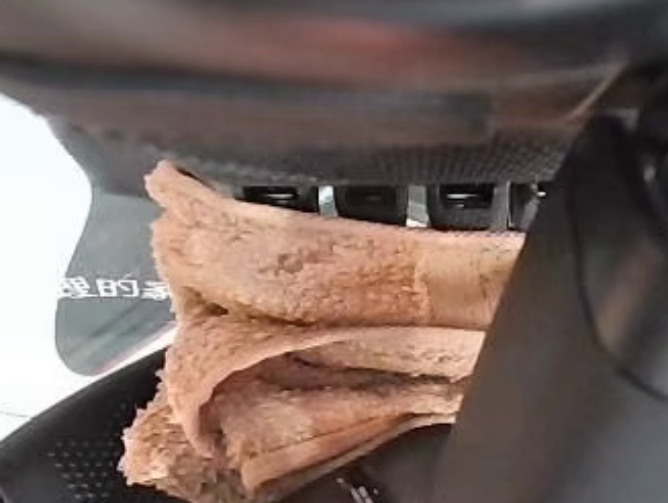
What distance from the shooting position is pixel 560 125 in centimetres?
6.5

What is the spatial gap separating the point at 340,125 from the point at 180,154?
0.021 metres

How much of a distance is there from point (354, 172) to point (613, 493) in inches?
1.99

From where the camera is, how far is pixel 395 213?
0.118 meters

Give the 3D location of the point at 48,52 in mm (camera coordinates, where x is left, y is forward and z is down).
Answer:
(24, 60, -17)

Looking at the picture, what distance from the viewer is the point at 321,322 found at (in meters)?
0.131

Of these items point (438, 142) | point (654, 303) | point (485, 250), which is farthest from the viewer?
point (485, 250)

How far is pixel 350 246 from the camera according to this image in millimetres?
124

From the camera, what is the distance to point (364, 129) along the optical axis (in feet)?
0.219

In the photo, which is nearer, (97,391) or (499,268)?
(499,268)

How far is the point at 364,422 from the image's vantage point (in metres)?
0.142

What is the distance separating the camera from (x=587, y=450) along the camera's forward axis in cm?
5.5

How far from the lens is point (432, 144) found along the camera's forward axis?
71 mm

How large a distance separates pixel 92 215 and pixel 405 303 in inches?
12.51

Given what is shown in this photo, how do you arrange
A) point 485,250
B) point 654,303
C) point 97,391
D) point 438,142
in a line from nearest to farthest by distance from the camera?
point 654,303 < point 438,142 < point 485,250 < point 97,391

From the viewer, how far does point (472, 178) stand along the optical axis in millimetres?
85

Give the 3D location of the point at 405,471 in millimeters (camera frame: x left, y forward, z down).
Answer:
(-17, 139, 52)

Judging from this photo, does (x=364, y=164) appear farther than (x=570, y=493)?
Yes

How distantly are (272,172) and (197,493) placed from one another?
0.105 metres

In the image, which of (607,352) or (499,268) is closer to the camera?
(607,352)

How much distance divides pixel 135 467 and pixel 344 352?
69 millimetres

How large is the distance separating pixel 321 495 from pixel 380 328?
0.042 meters

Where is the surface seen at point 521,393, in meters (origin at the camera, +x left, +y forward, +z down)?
(-0.019, 0.061, 0.015)
